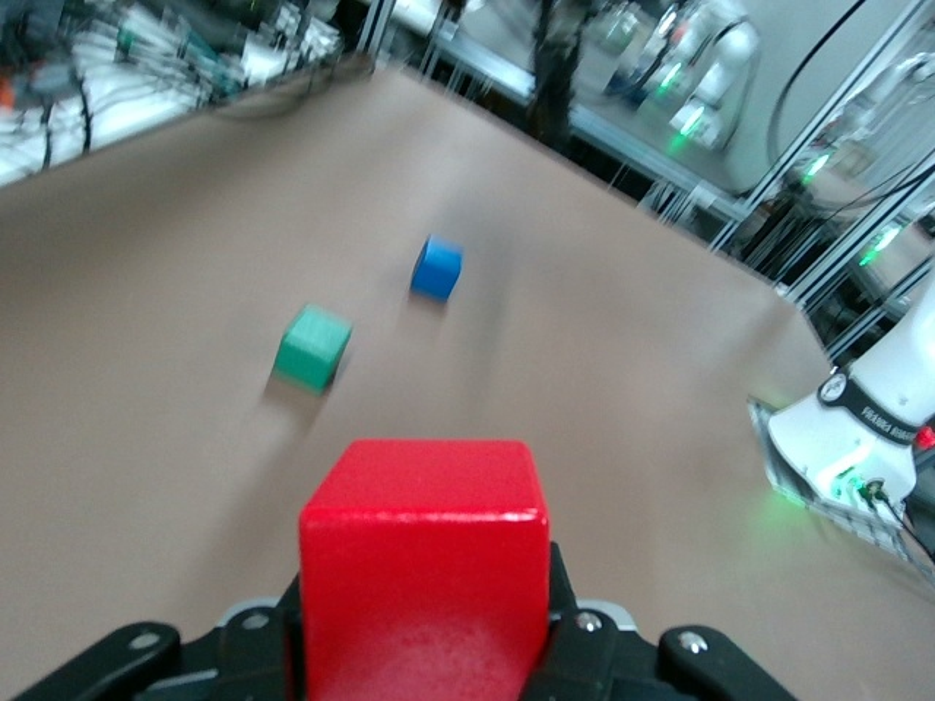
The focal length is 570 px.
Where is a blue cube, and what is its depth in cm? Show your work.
Pixel: (436, 267)
Endpoints: (426, 297), (448, 242)
Span in pixels = sqrt((448 - 426)^2 + (297 - 242)^2) = 59 px
True span: about 7.3 cm
Depth = focal length * true span / span in pixels = 570 * 7.3 / 59 = 70.5 cm
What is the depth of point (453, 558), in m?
0.118
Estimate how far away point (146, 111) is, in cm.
73.3
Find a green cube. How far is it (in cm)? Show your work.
Pixel: (316, 345)
Endpoints: (296, 383), (328, 313)
Span in pixels = sqrt((328 - 296)^2 + (383 - 313)^2) = 77 px
True span: about 7.1 cm
Depth = focal length * true span / span in pixels = 570 * 7.1 / 77 = 52.6 cm
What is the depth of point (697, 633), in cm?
10.7
